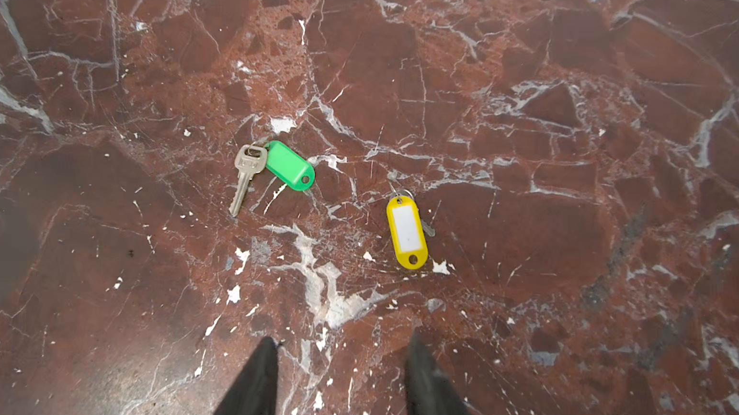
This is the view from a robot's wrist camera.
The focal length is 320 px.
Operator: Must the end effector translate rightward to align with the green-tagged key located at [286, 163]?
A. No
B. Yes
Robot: A.
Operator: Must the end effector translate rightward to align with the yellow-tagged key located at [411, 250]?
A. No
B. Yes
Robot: B.
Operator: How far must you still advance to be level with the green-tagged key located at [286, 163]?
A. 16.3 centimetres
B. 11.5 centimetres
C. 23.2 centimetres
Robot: A.
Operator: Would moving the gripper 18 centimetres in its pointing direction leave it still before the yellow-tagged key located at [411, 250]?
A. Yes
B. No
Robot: B.
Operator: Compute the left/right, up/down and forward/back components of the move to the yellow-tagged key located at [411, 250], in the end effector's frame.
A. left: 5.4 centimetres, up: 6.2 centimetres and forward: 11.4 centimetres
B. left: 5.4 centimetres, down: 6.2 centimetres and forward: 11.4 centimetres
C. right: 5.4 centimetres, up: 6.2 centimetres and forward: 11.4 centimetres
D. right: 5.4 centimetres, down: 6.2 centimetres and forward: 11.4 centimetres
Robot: D.
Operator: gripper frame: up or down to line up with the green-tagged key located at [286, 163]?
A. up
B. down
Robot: B.
